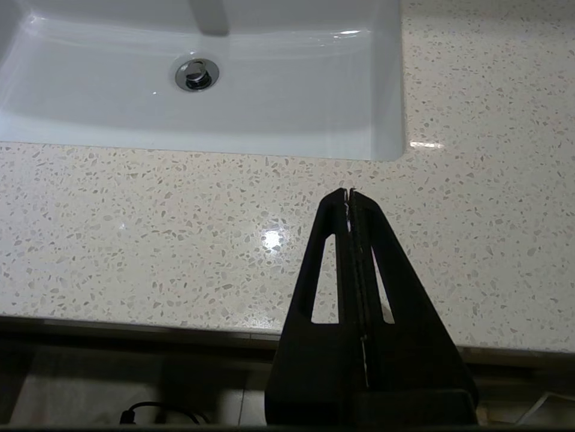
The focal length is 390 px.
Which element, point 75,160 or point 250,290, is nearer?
point 250,290

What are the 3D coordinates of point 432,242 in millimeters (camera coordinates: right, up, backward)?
(84, -15, -216)

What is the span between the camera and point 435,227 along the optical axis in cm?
22.0

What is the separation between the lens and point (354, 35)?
1.553 ft

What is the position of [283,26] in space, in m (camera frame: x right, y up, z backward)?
(-0.005, 0.242, -0.496)

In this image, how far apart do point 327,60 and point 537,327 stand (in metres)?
0.384

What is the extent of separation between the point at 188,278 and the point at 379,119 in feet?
0.752

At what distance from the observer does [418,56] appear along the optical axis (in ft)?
0.960

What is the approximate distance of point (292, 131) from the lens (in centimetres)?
43.4

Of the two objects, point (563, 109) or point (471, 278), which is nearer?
point (471, 278)

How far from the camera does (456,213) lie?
223 mm

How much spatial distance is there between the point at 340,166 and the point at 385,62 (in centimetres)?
15.9

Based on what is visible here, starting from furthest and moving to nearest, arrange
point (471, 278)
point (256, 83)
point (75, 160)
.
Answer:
point (256, 83) → point (75, 160) → point (471, 278)

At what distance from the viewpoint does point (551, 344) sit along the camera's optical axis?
7.22 inches

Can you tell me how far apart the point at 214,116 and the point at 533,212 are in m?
0.357

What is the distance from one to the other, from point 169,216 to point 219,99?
0.889 feet

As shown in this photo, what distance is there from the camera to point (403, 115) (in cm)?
26.8

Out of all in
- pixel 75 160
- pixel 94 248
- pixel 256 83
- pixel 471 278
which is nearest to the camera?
pixel 471 278

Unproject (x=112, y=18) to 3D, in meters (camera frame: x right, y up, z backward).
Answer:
(-0.227, 0.258, -0.524)

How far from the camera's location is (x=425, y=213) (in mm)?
225

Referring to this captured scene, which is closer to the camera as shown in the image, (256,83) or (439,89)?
(439,89)

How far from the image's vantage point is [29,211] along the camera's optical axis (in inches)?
10.27

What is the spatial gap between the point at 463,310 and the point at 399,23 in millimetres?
226
